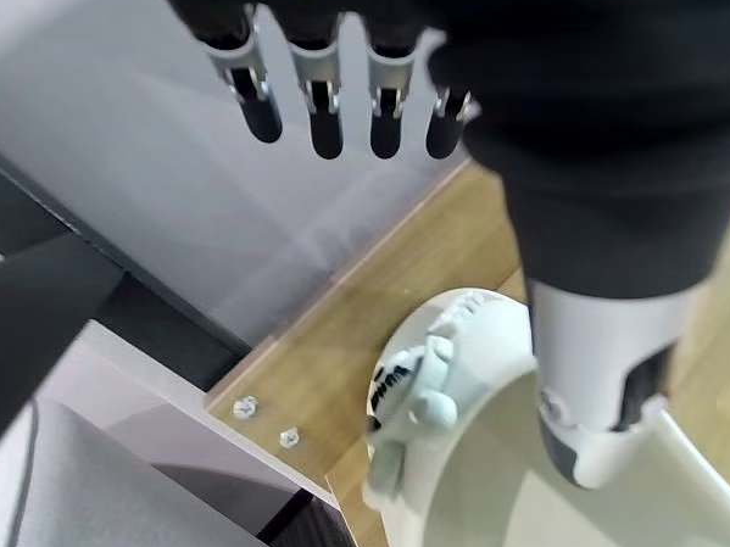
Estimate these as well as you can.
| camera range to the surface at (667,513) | 15.7cm |
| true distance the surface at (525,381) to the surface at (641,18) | 14.3cm |
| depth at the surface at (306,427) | 29.0cm |
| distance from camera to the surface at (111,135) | 24.9cm |
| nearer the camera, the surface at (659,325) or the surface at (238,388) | the surface at (659,325) |
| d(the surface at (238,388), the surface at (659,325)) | 24.8cm |
